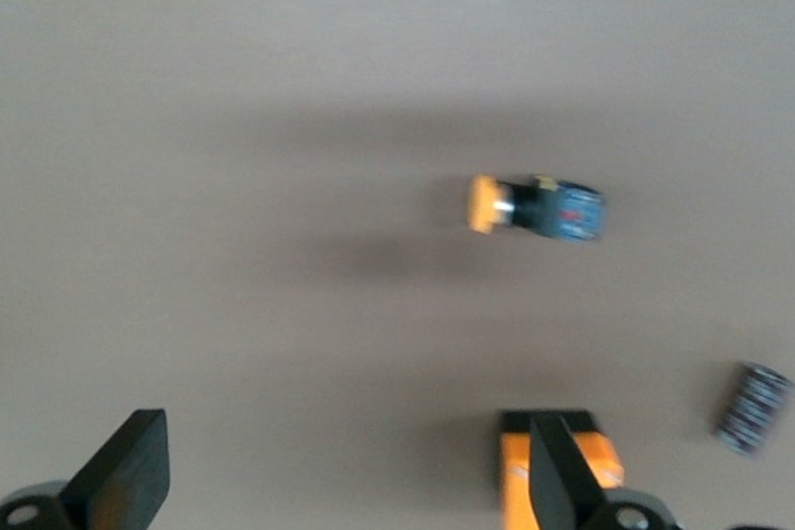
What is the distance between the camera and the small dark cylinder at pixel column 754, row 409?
17.7in
